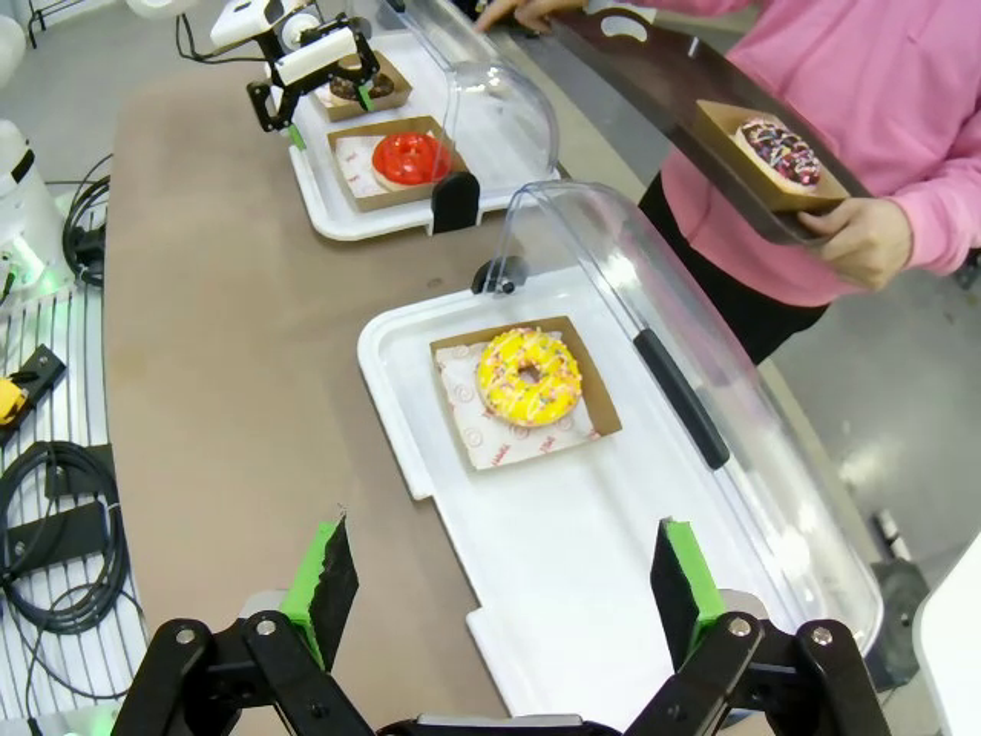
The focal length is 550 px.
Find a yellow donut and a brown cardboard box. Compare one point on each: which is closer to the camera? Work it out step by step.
Yellow donut: at (540, 402), depth ~ 48.3 cm
Brown cardboard box: at (423, 123), depth ~ 66.7 cm
Compare the depths: 48.3 < 66.7
Answer: yellow donut
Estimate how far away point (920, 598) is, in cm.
101.0
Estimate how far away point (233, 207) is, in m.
0.587
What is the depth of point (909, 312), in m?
2.163
